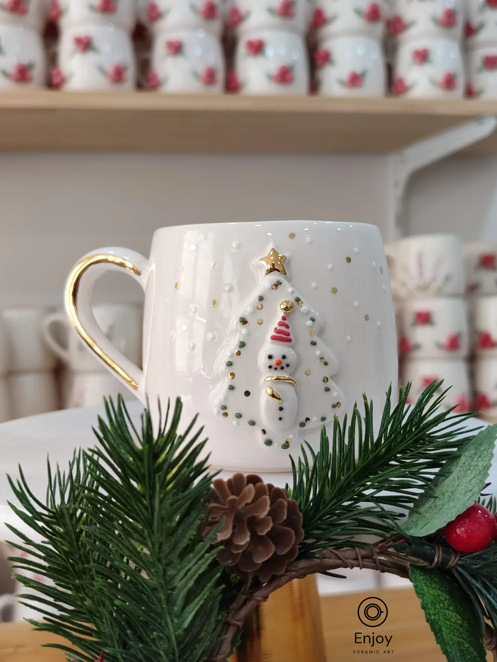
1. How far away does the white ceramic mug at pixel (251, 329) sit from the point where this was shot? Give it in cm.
Approximately 41.9 cm.
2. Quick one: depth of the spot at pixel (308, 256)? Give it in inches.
Approximately 16.6 in.
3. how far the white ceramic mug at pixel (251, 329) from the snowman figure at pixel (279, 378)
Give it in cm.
Approximately 2.5 cm.
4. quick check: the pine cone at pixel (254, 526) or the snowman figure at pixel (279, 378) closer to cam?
The pine cone.
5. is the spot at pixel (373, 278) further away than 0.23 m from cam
Yes.
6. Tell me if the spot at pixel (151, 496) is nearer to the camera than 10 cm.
No.
